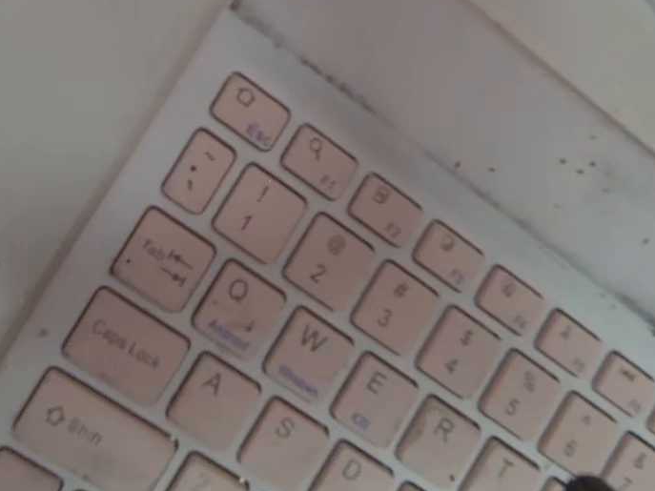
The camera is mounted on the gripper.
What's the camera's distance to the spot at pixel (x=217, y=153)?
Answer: ~4.9 inches.
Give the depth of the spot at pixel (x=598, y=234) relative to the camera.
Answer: ~5.9 inches.
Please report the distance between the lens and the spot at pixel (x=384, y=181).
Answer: ~5.3 inches.
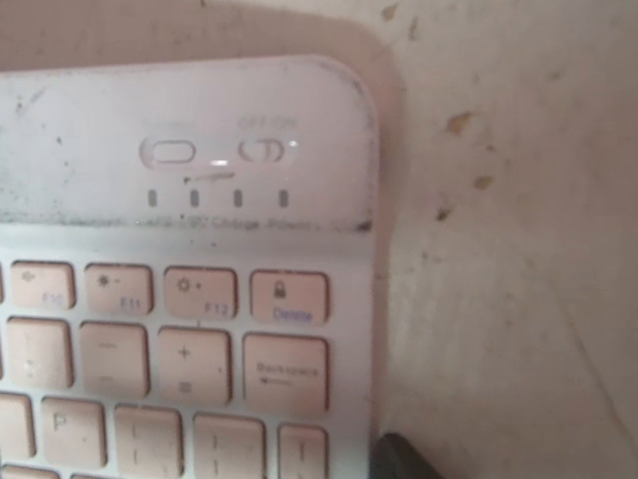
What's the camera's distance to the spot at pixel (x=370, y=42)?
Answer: ~3.5 inches.
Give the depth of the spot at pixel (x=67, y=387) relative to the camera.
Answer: ~4.3 inches.
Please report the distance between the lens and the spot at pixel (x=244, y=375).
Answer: ~4.2 inches.
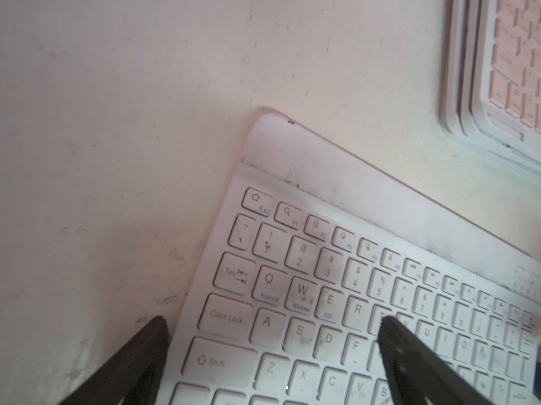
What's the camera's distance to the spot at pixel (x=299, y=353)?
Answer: ~4.6 inches.
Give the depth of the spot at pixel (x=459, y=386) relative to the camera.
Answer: ~2.4 inches.
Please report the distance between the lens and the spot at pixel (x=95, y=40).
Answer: ~3.7 inches.
